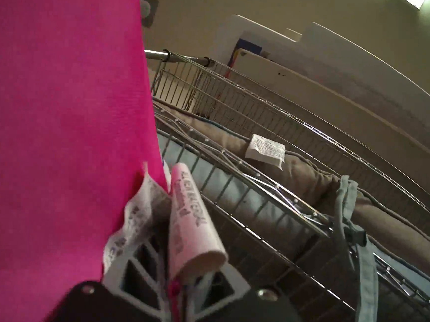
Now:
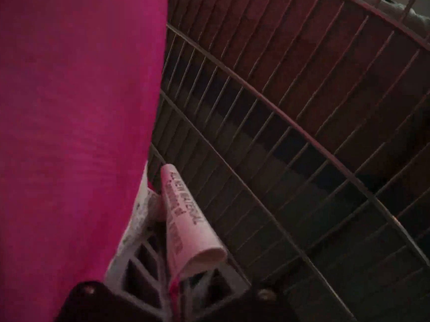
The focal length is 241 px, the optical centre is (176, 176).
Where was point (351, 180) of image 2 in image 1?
hidden
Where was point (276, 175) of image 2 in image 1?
hidden
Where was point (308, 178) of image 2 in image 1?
hidden
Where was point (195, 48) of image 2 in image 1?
hidden
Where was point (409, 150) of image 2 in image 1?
hidden
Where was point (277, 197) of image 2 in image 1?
hidden
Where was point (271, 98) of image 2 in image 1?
hidden
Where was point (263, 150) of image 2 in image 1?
hidden
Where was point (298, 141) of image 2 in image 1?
hidden
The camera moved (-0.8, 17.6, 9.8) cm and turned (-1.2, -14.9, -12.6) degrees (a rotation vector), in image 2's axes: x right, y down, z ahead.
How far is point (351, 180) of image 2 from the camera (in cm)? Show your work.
Same point in image 1: hidden, so can't triangulate
Depth by eye ≈ 15.7 cm
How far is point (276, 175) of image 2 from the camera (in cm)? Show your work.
Same point in image 1: hidden, so can't triangulate
Depth by eye ≈ 21.0 cm
